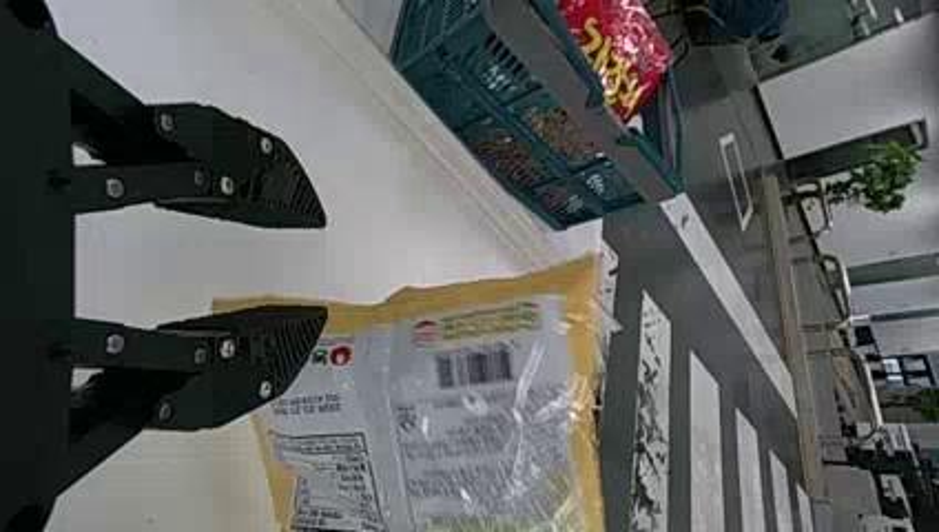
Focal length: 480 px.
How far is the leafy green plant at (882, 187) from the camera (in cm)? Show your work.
Real size ≈ 72.8 cm
Edges: (863, 167), (900, 206)
Size in pixels = √((900 − 863)² + (206 − 167)²) = 54 px
Distance = focal length × real size / size in pixels = 480 × 72.8 / 54 = 647.1 cm
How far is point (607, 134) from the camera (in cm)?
44.6
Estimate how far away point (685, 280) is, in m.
3.434
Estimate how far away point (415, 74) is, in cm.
41.5
